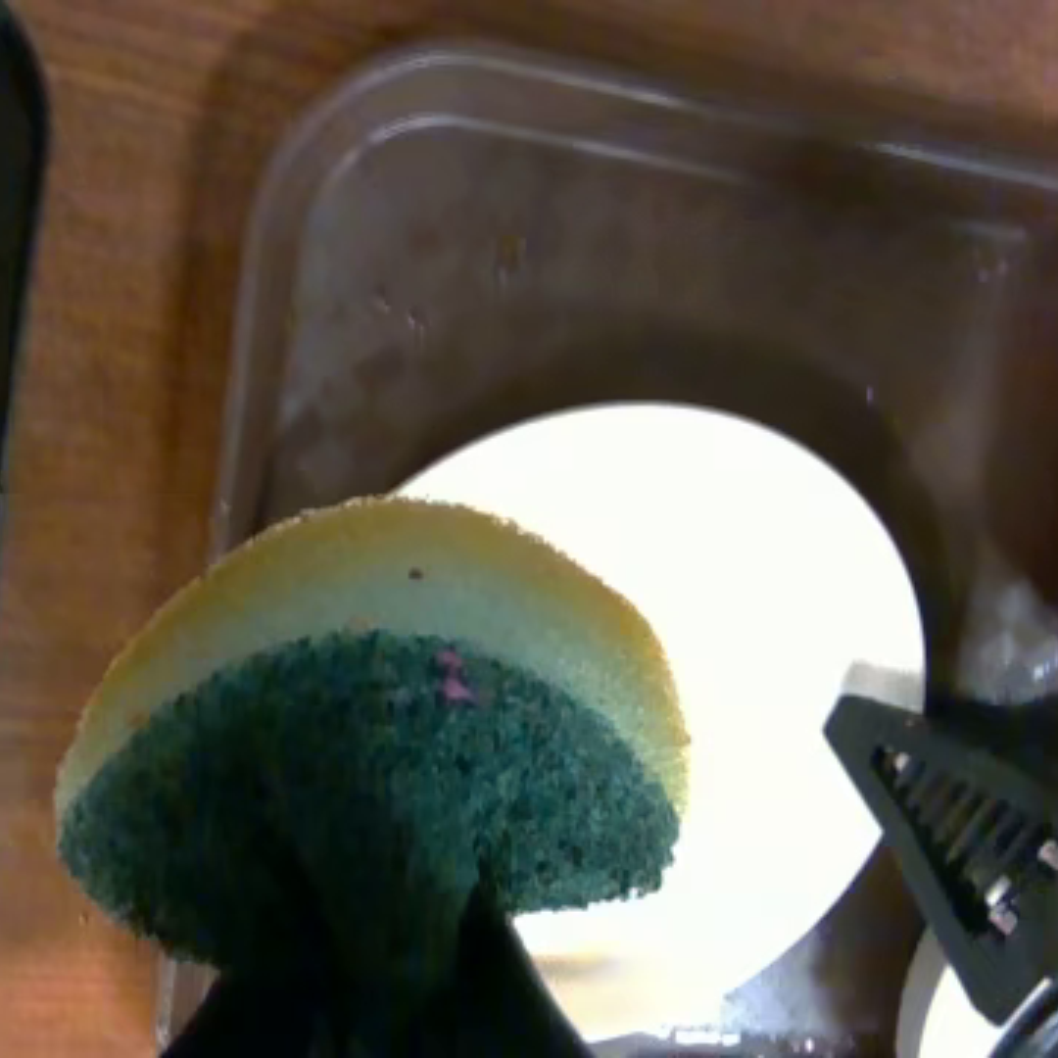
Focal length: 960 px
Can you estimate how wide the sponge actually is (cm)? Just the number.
3.9
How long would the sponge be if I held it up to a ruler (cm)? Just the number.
5.7
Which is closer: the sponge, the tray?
sponge
